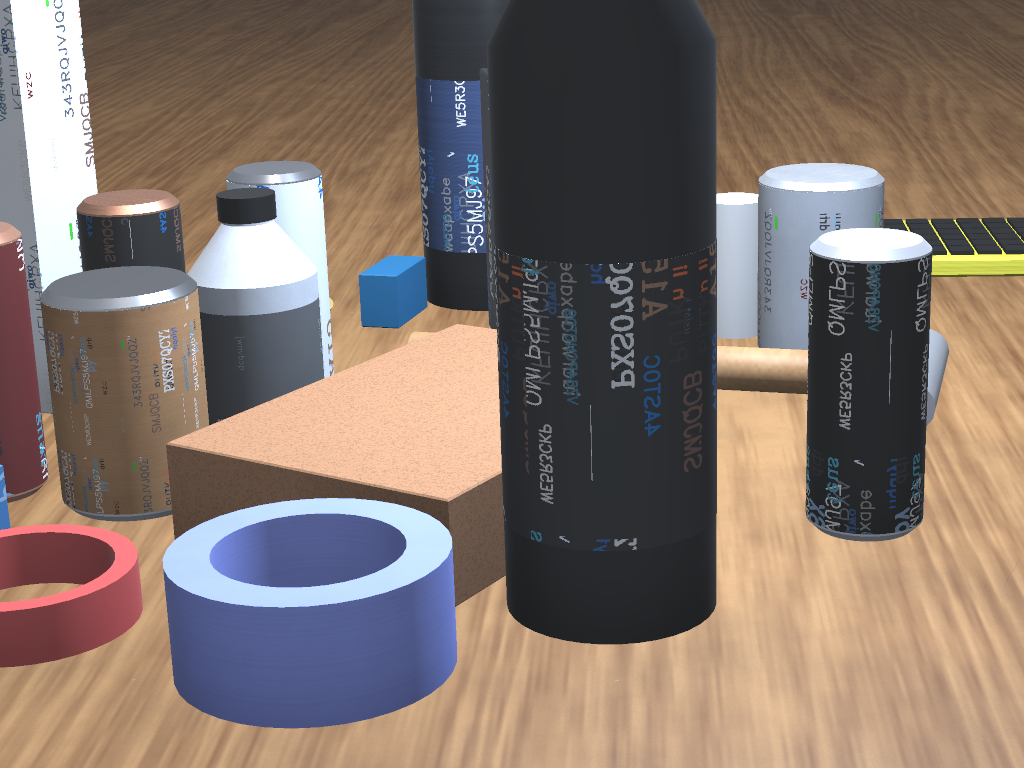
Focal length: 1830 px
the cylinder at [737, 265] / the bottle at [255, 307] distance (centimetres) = 34.9
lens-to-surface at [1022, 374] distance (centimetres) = 106.1
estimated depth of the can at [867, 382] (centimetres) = 79.8
